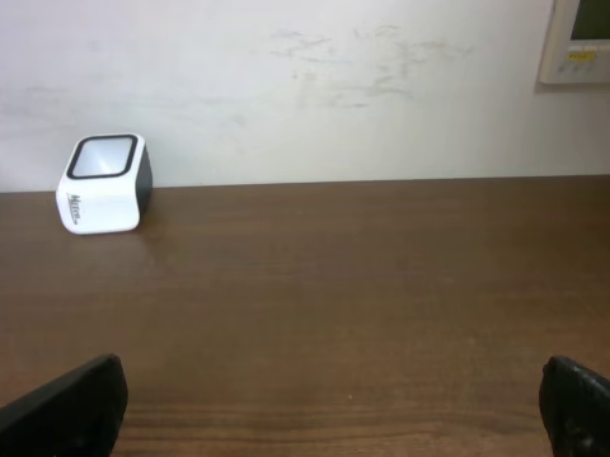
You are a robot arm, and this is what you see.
[request] Checking: how far is the spot at pixel 17,28 from my camera right now?
[reply] 0.532m
[request] Compute the depth of the spot at pixel 533,34 in camera coordinates.
[reply] 0.528m
[request] Who is nearer to the camera, the spot at pixel 467,278 or the spot at pixel 531,211?
[reply] The spot at pixel 467,278
[request] From the camera, how far is the spot at pixel 70,104?
[reply] 0.579m
[request] Straight-line distance, the spot at pixel 80,432 to the spot at pixel 467,278?
[reply] 0.382m
[request] From this vantage point, how far off is the spot at pixel 80,432?
[reply] 0.083m
[request] Where along the depth axis is the spot at pixel 496,105, counting from the camera?
[reply] 0.575m
